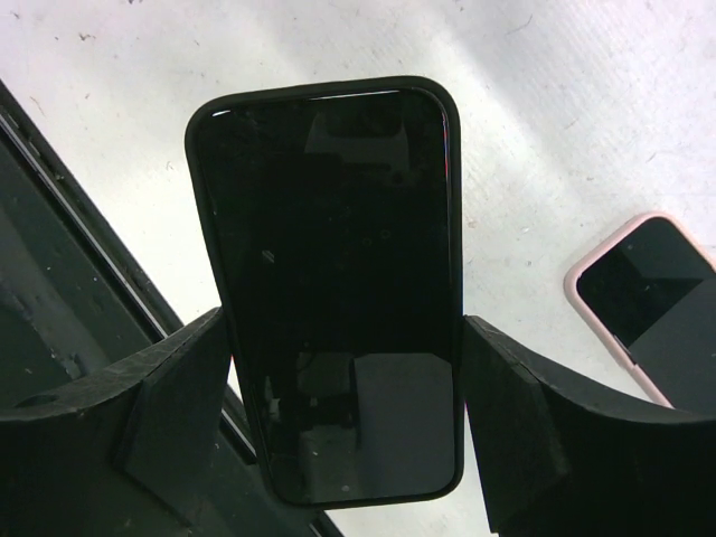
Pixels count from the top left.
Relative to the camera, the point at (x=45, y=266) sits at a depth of 0.303 metres.
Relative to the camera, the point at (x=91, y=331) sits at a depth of 0.302 metres.
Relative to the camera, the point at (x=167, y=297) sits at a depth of 0.297 metres.
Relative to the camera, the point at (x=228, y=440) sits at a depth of 0.300 metres.
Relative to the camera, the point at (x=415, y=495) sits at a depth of 0.159 metres.
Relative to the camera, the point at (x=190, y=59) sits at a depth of 0.288 metres.
